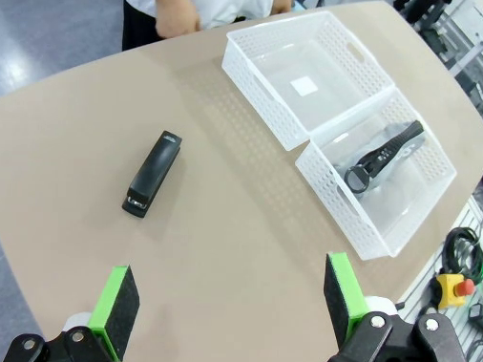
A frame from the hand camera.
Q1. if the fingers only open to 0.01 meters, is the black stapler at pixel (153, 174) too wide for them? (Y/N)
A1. Y.

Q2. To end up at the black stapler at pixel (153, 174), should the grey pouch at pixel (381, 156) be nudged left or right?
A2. Left.

